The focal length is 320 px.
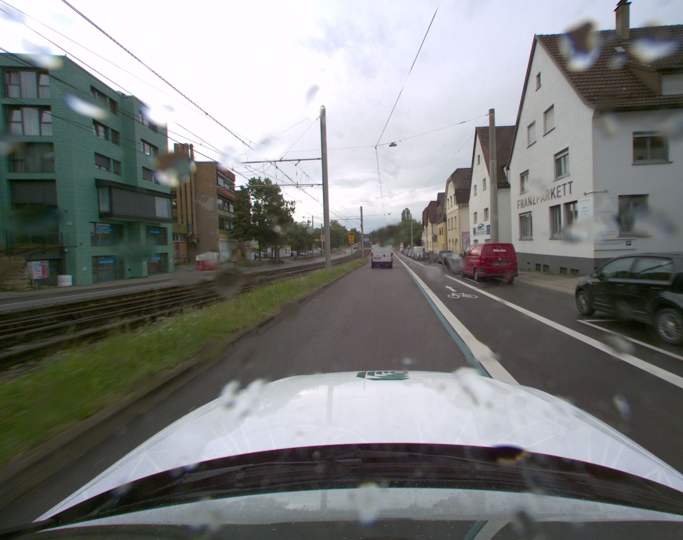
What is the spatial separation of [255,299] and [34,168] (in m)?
30.0

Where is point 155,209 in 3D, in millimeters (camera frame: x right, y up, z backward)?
(-19618, 6478, -36129)

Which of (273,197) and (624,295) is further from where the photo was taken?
(273,197)

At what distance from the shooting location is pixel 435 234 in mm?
73714

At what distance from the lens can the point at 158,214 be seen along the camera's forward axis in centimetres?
3646

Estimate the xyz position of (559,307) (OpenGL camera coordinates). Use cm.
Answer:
(574, -99, -774)

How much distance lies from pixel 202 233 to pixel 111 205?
20.6 metres

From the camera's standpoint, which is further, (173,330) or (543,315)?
(543,315)

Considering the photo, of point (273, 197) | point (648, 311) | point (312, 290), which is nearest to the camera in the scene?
point (648, 311)

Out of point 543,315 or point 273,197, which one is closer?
point 543,315

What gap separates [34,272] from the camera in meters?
20.9

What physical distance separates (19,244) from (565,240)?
1429 inches

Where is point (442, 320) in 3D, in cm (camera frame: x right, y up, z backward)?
(231, -112, -699)

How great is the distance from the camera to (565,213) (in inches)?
596

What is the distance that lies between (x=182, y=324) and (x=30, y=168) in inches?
1272

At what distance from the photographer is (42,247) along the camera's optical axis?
88.2 ft

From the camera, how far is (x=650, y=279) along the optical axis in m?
4.93

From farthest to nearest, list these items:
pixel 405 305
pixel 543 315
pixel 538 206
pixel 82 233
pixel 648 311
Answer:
pixel 82 233 > pixel 538 206 > pixel 405 305 > pixel 543 315 > pixel 648 311

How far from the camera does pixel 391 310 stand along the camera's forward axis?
8.36 metres

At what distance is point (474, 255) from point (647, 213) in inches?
300

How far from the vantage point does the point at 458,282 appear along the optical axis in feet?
47.6

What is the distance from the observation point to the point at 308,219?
78.3 meters

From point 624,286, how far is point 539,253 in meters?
14.5
